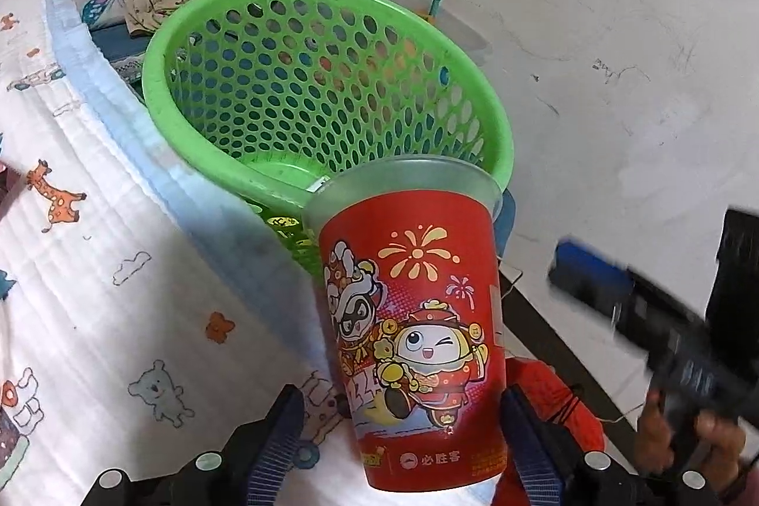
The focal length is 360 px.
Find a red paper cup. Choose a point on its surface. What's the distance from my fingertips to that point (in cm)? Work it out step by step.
Where the fingertips would meet: pixel (397, 393), depth ≈ 13.1 cm
Red paper cup: pixel (404, 228), depth ≈ 11.8 cm
Ahead = object depth − fingertip depth = 11.8 − 13.1 = -1.3 cm
Right of the fingertips ≈ 0.2 cm
Down from the fingertips ≈ -5.8 cm
Distance = √(ahead² + right² + down²) = √((-1.3)² + 0.2² + (-5.8)²) = 5.9 cm
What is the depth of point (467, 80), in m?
0.274
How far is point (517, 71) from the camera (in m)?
0.686
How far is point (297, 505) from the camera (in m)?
0.125
